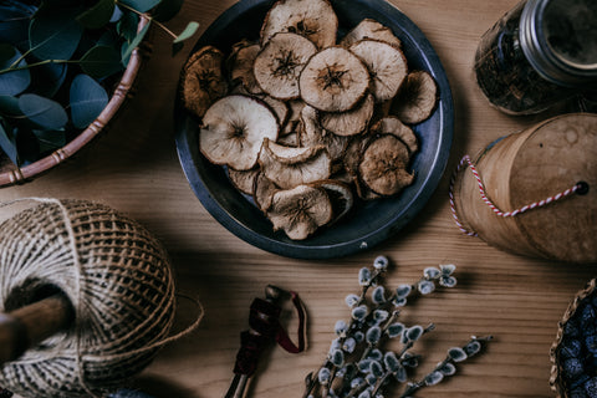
Prompt: what is distance of the dried apple slice at 236,131 to the camera
Answer in a sentence.
Response: I'd say 19.2 in.

Prompt: Depth reading at the eucalyptus leaf at 86,101? Tell me briefly.
Response: 16.8 in or so.

Prompt: Tell me if point 312,137 is farther away than point 14,263.
Response: yes

